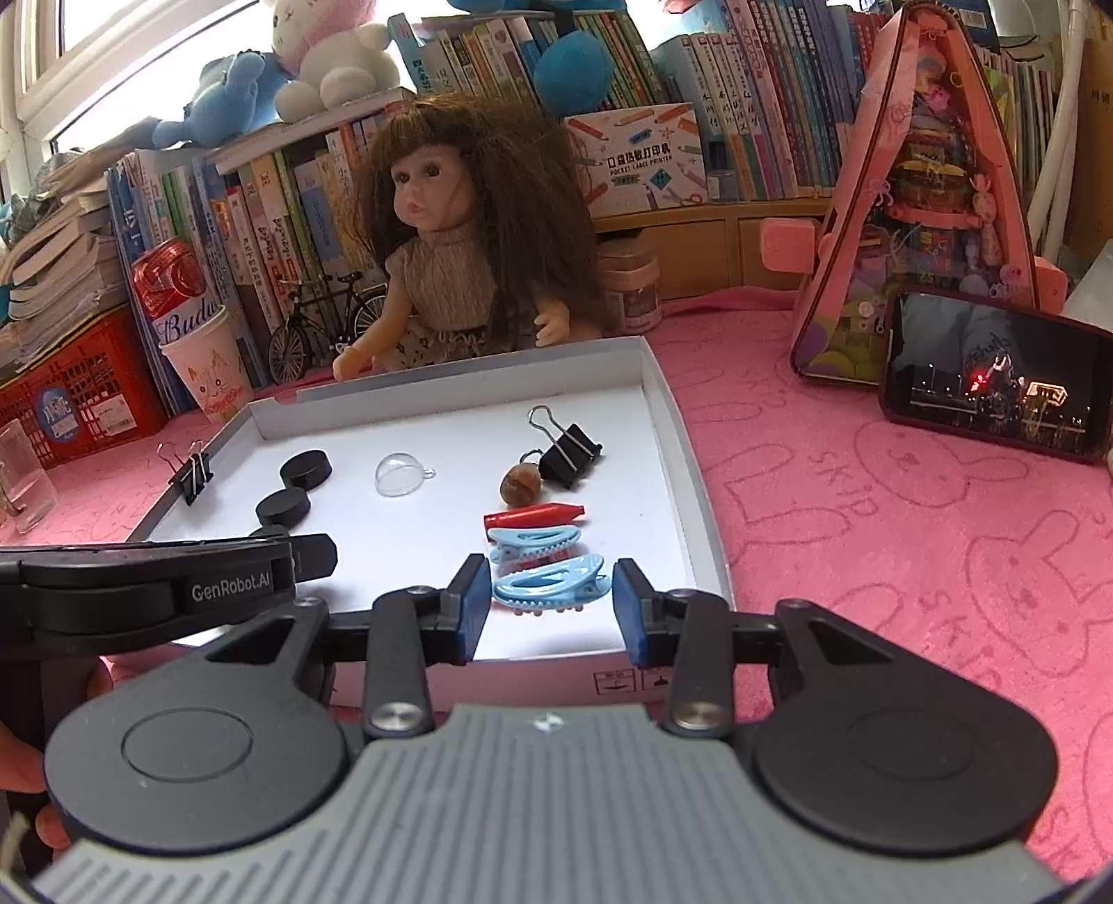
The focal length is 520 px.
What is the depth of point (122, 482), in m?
0.37
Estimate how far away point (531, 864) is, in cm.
3.5
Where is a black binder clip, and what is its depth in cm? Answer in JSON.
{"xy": [562, 466], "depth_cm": 26.4}
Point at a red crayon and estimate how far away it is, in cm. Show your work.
Location: (550, 513)
Edges: (483, 519), (584, 512)
Apparent size = sqrt((584 - 483)^2 + (519 - 512)^2) = 101 px
True size ≈ 4.6 cm
Distance = focal length * true size / apparent size = 520 * 4.6 / 101 = 23.7 cm
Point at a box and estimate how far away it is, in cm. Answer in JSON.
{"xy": [643, 155], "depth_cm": 40.1}
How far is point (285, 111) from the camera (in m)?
0.40
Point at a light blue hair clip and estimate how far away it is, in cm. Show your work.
Location: (515, 544)
Edges: (495, 545), (574, 543)
Apparent size = sqrt((574 - 495)^2 + (545 - 543)^2) = 79 px
True size ≈ 3.3 cm
Distance = focal length * true size / apparent size = 520 * 3.3 / 79 = 21.7 cm
